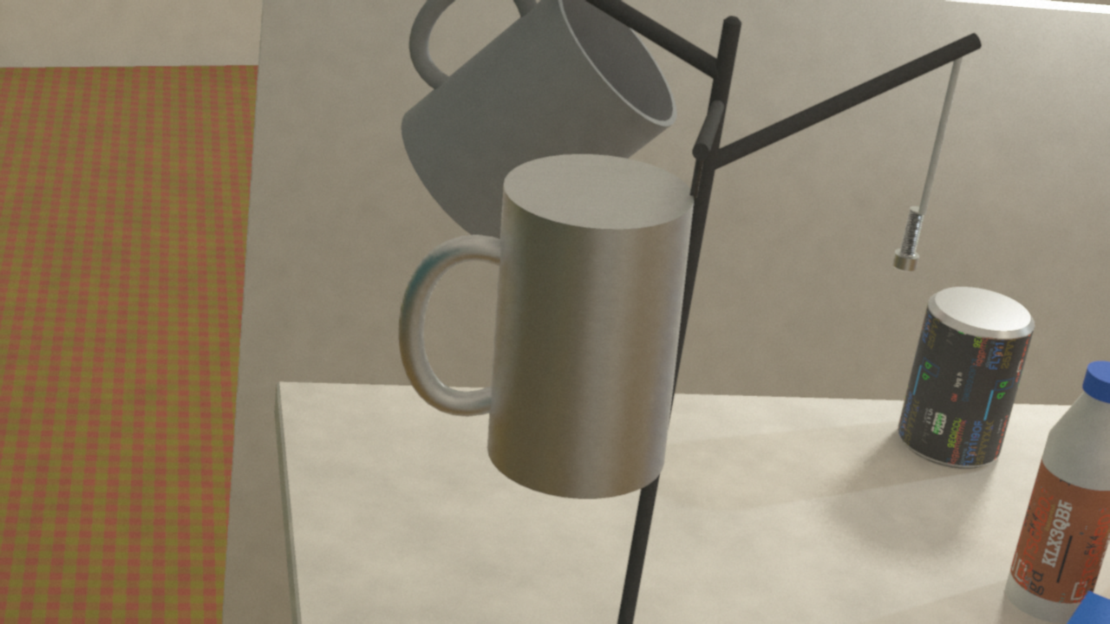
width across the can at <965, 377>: 0.072 meters
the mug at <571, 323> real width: 0.104 meters
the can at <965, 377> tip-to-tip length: 0.126 meters
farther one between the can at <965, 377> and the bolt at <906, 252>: The can
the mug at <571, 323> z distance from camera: 0.694 meters
